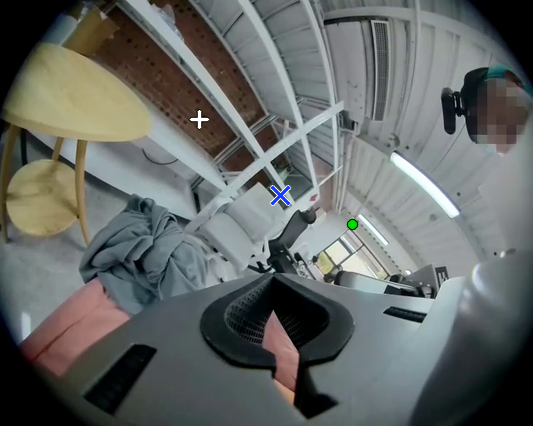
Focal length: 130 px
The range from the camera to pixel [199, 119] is 1.02 metres.
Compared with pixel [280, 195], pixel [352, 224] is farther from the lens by 2.18 metres.
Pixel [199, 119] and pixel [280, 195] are 1.57 metres apart.
